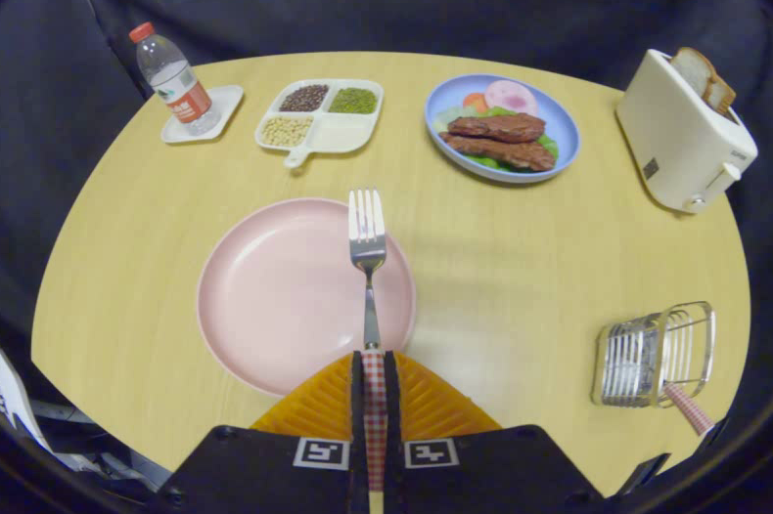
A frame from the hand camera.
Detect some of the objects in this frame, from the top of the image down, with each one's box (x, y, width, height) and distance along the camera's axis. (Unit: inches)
plastic water bottle: [129, 22, 91, 114], 11.4 in
blue plate: [425, 73, 155, 110], 14.1 in
white divided tray: [255, 79, 129, 90], 15.0 in
cooked meat: [448, 113, 97, 31], 12.9 in
cooked meat: [441, 132, 115, 39], 12.3 in
pink plate: [197, 198, 219, 197], 11.0 in

